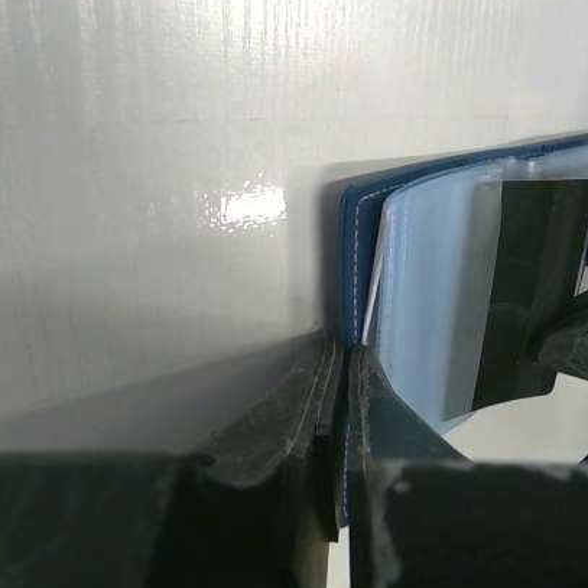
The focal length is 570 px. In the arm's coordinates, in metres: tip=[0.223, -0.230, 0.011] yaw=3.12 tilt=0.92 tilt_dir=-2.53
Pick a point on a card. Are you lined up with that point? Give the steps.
Card: pixel (529, 289)
Where the gripper would land if it went straight down: (332, 343)
Error right in the image ~ 0.084 m
Error up in the image ~ -0.006 m (measured in the arm's xy plane; from this camera angle, the point appears above the landing spot)
Image right, in the arm's axes = (cos(yaw), sin(yaw)) = (cos(3.12), sin(3.12)) = (-1.000, 0.022)
Image up, in the arm's axes = (-sin(yaw), cos(yaw)) = (-0.022, -1.000)
Move = error right * image right + error up * image up = 0.084 * (-1.000, 0.022) + (-0.006) * (-0.022, -1.000) = (-0.084, 0.008) m
Goal = tip + move = (0.223, -0.230) + (-0.084, 0.008) = (0.139, -0.222) m
Length of the move = sqrt((-0.084)**2 + 0.008**2) = 0.084 m
Lined up (within 0.02 m)? 0.084 >= 0.02, so no
